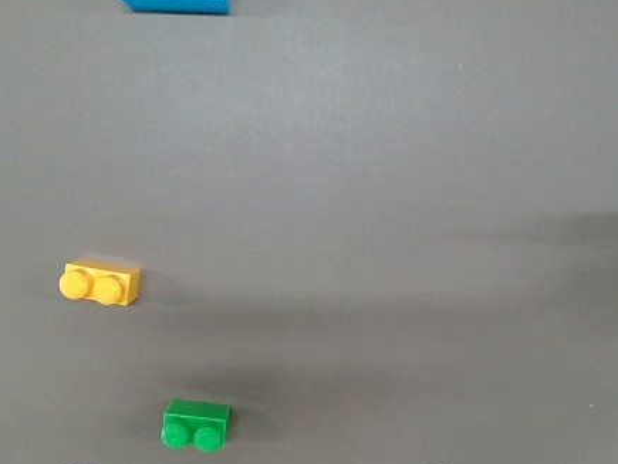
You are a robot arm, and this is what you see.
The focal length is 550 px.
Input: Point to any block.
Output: [101, 283]
